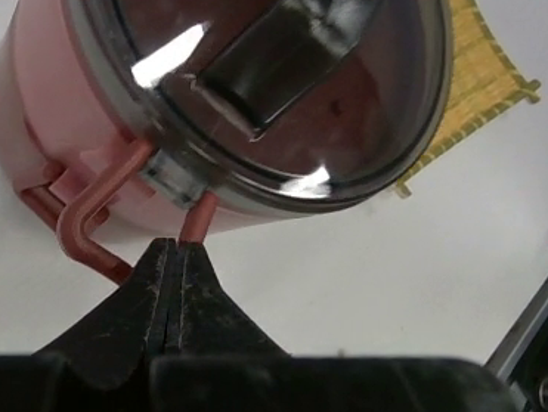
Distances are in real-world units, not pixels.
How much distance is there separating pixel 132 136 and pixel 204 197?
2.6cm

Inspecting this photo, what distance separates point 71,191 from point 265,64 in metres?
0.09

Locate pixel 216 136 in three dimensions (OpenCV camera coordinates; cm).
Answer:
(-1.6, -1.9, 15.6)

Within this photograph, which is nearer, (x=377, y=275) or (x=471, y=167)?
(x=377, y=275)

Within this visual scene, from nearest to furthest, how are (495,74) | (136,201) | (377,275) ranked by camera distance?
(136,201), (377,275), (495,74)

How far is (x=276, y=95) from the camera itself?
0.15m

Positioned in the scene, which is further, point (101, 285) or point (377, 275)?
point (377, 275)

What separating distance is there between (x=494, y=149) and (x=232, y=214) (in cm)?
40.7

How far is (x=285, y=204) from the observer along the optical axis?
16.9 cm

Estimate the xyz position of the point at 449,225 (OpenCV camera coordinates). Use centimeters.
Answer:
(13.8, 1.5, 48.1)

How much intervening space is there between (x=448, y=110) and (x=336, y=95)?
313mm

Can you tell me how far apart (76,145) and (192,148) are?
5.2 centimetres

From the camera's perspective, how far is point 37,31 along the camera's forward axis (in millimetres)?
175

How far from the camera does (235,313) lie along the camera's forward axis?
0.312 ft

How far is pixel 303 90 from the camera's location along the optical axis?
14.9 centimetres

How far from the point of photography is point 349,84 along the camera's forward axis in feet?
0.69

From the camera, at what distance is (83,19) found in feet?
0.48

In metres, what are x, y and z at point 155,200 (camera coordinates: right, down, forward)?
(-0.039, -0.002, 0.187)

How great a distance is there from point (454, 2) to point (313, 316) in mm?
309

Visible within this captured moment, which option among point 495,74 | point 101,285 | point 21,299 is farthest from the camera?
point 495,74

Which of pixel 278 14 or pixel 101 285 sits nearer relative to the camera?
pixel 278 14

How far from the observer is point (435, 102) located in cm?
21.5

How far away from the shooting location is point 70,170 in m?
0.19
